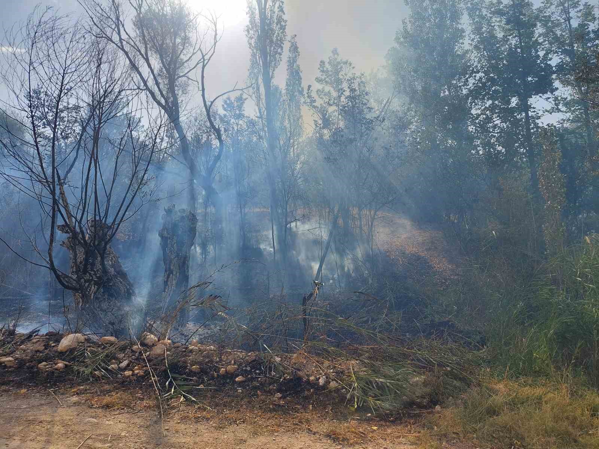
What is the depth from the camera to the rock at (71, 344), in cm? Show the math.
Opposite edges: (57, 349), (85, 336)
Actual span parallel to the image plane: about 34.8 cm
Span in the image = sqrt((85 - 57)^2 + (349 - 336)^2) = 31 px
Focal length: about 390 px
Distance = focal length * actual span / span in the image = 390 * 34.8 / 31 = 437.8 cm
